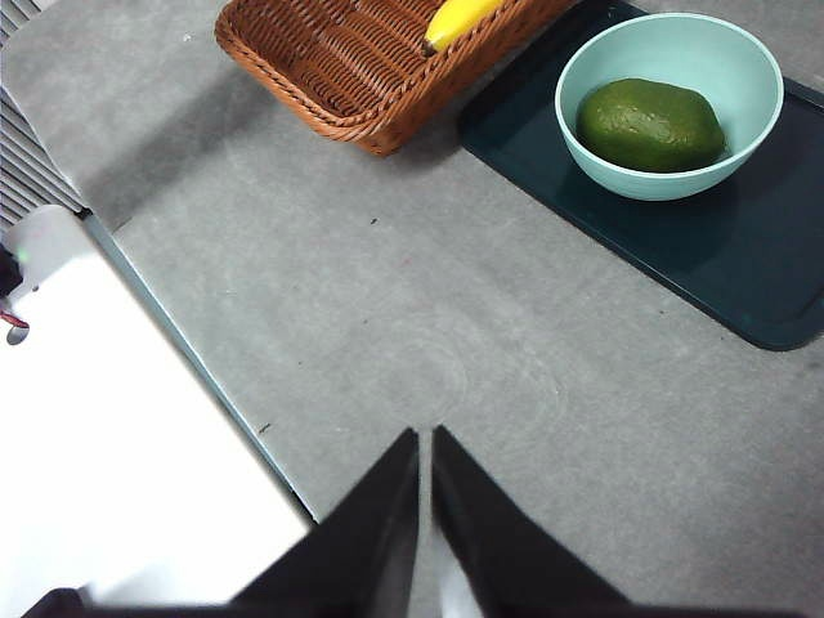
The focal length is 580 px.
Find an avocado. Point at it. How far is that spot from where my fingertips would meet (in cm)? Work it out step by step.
Where the fingertips would meet: pixel (426, 446), depth ≈ 12.3 cm
Avocado: pixel (650, 125), depth ≈ 33.0 cm
Forward = object depth - fingertip depth = 33.0 - 12.3 = 20.7 cm
Right of the fingertips ≈ 12.8 cm
Down from the fingertips ≈ -13.3 cm
Straight-line distance = sqrt(forward^2 + right^2 + down^2) = sqrt(20.7^2 + 12.8^2 + (-13.3)^2) = 27.7 cm
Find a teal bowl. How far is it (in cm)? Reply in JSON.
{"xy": [670, 180], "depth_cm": 31.1}
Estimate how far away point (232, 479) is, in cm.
35.5
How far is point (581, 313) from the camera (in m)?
0.348
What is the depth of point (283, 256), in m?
0.418
